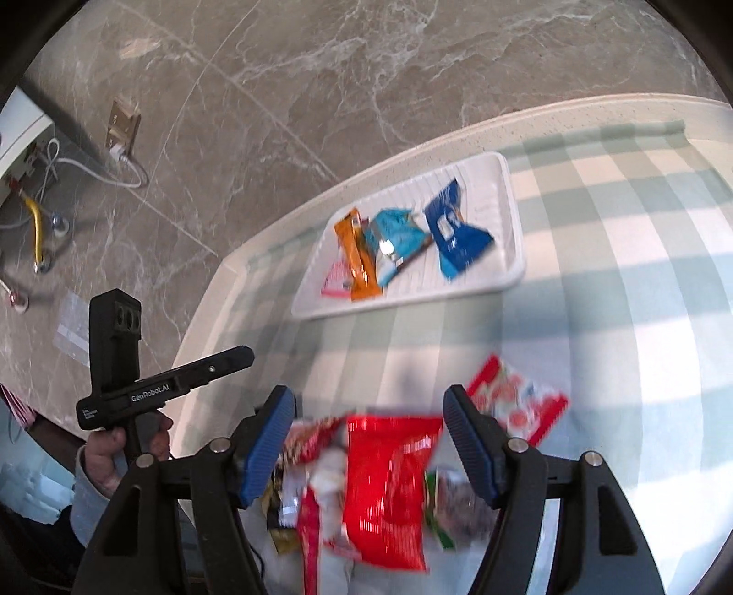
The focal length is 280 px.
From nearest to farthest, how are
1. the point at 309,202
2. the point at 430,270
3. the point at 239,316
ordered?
the point at 430,270
the point at 309,202
the point at 239,316

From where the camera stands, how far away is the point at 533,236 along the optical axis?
0.219 meters

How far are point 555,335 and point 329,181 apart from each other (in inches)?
15.15

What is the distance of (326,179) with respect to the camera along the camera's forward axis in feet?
1.335

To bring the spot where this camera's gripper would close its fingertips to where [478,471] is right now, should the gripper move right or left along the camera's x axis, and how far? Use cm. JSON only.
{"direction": "right", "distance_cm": 3.2}

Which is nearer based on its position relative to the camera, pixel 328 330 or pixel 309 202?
pixel 328 330

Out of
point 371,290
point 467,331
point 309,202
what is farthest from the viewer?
point 309,202

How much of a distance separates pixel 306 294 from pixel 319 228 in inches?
7.13

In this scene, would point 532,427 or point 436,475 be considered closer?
point 532,427

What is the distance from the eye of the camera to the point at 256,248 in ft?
1.941

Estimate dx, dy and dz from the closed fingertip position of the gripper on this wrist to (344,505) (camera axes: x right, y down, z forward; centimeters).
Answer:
(-1.6, 8.8, 2.1)

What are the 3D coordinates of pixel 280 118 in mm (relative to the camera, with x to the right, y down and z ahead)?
(-125, -278, 311)

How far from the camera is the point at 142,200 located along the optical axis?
498mm

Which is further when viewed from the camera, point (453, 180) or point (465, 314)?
point (453, 180)

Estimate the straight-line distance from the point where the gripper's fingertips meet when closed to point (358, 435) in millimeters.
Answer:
87

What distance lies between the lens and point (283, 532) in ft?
0.588

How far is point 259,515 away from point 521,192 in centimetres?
47.2

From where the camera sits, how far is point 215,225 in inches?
22.20

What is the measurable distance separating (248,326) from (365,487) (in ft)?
1.356

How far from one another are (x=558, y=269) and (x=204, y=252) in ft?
2.511

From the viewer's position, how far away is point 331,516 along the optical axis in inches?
6.70

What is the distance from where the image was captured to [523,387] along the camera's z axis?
15.7cm

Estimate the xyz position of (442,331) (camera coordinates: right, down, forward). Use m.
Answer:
(0.064, 0.015, 0.237)

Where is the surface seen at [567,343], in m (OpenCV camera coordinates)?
(0.142, 0.021, 0.162)

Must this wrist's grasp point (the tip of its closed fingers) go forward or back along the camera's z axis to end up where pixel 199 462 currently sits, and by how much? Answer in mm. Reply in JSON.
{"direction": "back", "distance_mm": 68}

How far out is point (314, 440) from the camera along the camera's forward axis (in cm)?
21.4

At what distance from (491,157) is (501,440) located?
1.026ft
